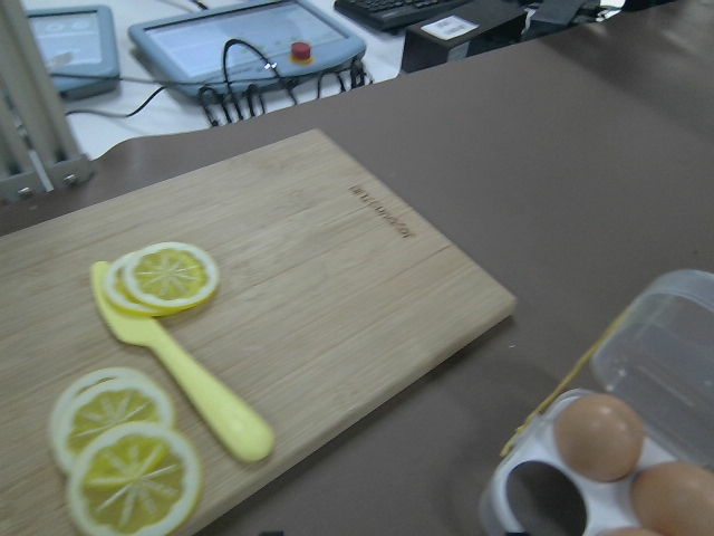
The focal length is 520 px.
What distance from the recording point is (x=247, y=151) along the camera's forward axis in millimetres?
473

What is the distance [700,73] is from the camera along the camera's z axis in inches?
26.34

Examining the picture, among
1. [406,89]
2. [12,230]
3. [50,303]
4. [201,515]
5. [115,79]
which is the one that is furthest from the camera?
[115,79]

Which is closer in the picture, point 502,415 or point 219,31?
point 502,415

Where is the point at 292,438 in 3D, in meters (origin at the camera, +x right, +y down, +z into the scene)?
(-0.036, 0.092, 0.287)

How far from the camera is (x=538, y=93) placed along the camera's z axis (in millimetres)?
593

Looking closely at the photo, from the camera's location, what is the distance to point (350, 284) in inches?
14.31

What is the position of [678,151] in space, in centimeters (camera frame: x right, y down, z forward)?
(33.4, -12.5, 53.9)

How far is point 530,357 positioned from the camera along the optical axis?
0.35 meters

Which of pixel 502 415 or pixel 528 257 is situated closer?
pixel 502 415

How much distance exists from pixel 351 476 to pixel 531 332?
0.17 meters

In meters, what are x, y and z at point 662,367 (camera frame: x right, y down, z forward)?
(0.160, 0.051, 0.273)

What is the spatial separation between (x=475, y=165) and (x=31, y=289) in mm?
376

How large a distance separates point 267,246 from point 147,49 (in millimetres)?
506

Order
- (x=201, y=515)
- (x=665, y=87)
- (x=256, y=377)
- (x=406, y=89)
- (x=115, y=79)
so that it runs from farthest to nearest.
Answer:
(x=115, y=79), (x=665, y=87), (x=406, y=89), (x=256, y=377), (x=201, y=515)

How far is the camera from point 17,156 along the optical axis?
36.9 centimetres

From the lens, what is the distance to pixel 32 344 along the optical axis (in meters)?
0.31

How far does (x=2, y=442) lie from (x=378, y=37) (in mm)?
788

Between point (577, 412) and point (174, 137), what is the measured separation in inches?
15.67

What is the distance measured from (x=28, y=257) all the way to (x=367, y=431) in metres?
0.26

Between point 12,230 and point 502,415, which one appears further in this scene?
point 12,230

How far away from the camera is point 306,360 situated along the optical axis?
0.32m

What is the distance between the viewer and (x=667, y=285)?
0.753ft
